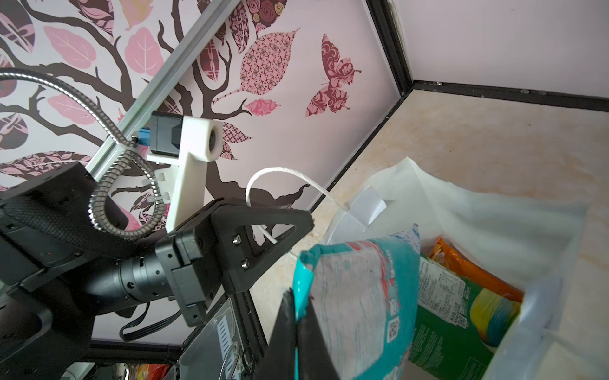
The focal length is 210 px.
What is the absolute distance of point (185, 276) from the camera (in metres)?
0.14

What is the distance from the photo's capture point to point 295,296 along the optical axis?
81 mm

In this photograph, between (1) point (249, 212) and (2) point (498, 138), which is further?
(2) point (498, 138)

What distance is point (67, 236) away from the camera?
0.14 metres

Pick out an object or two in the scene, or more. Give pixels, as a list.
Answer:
- teal snack packet (356, 296)

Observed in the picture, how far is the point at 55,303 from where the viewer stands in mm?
158

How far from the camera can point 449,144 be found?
45.6 cm

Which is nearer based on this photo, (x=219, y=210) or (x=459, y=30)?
(x=219, y=210)

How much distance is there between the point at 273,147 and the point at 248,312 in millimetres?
410

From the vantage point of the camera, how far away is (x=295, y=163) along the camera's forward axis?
0.59m

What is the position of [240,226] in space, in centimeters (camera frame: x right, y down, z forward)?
(-4.6, 3.7, 18.1)

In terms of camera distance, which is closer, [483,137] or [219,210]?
[219,210]

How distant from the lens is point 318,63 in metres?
0.51

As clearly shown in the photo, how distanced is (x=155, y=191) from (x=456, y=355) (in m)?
0.37

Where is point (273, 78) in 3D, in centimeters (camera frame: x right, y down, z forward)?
(-4.9, -21.3, 47.4)

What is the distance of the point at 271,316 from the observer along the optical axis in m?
0.51

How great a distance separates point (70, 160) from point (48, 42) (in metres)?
0.17

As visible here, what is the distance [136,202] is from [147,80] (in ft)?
0.76
